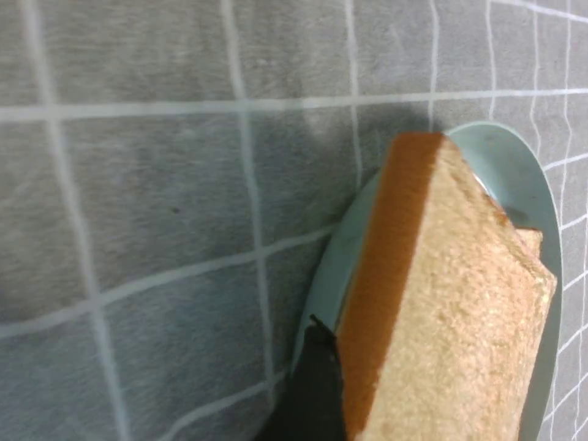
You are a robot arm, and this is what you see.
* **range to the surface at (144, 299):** 5.3 inches
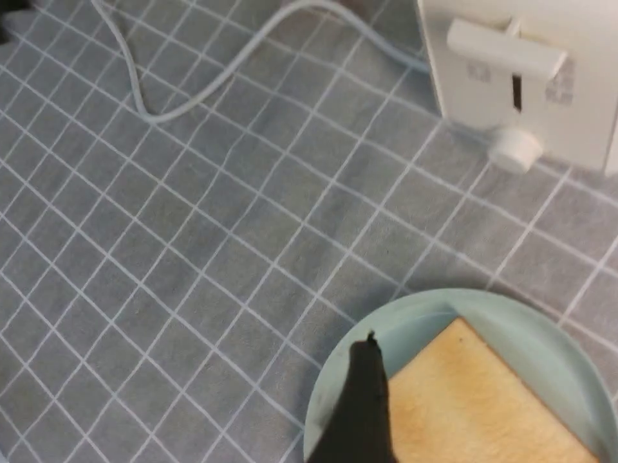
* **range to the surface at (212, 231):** 19.4 inches
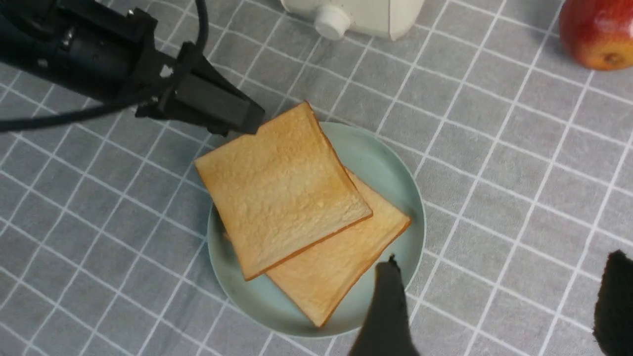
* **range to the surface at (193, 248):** 16.3 inches
